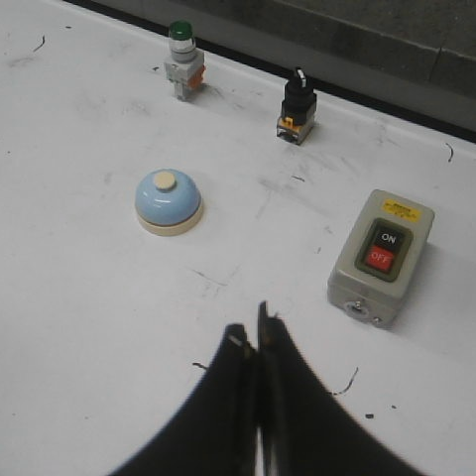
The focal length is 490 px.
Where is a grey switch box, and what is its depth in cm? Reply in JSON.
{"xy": [370, 280], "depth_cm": 36.4}
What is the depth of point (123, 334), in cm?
39.1
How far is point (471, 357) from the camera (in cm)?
38.3
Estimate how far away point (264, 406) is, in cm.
9.3
